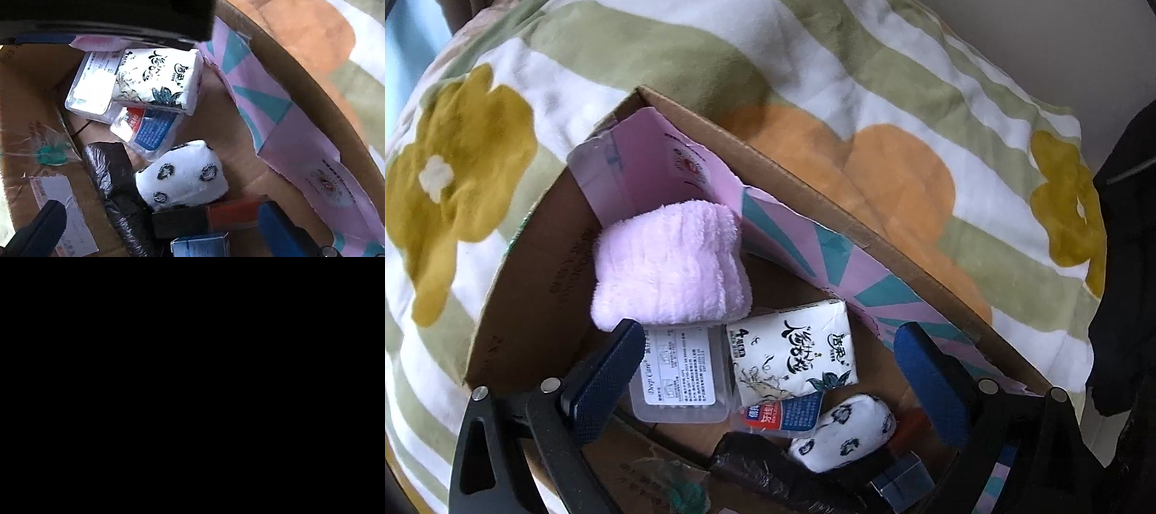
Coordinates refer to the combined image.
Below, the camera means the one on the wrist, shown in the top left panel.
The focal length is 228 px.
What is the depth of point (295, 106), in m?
0.077
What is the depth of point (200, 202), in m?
0.150
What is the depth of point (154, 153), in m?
0.175
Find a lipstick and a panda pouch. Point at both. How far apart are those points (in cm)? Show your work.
Lipstick: pixel (219, 217), depth ≈ 14.3 cm
Panda pouch: pixel (182, 174), depth ≈ 14.7 cm
Difference in the image plane ≈ 3.9 cm
Depth difference = 14.7 - 14.3 = 0.4 cm
Total distance = √(difference in the image plane² + depth difference²) = √(3.9² + 0.4²) = 3.9 cm
